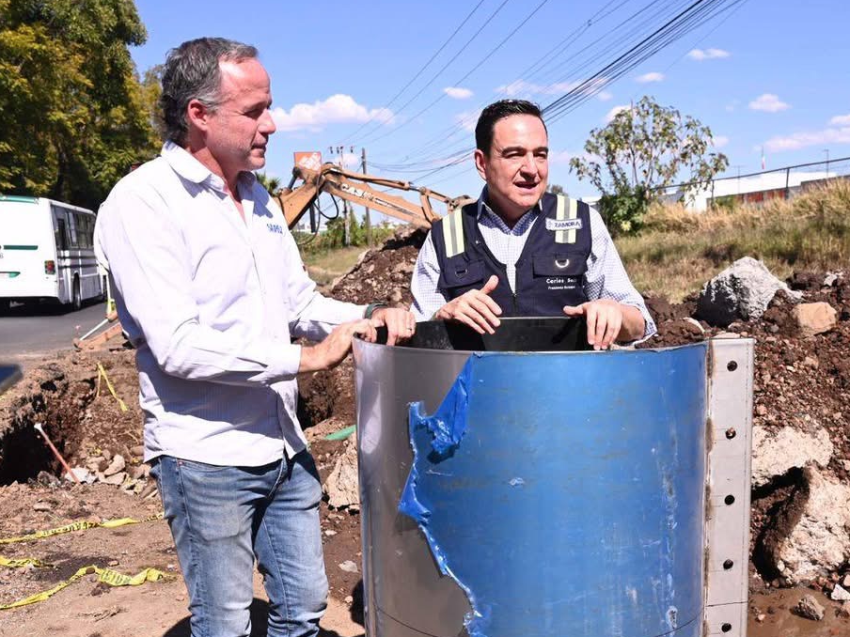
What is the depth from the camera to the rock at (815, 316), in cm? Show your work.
Edges: (793, 315), (837, 315)
Actual span across the line of sight ≈ 31.9 cm
Apparent span = 837 - 793 = 44 px
Focal length ≈ 910 px
Distance from the camera = focal length * actual span / apparent span = 910 * 31.9 / 44 = 659.8 cm
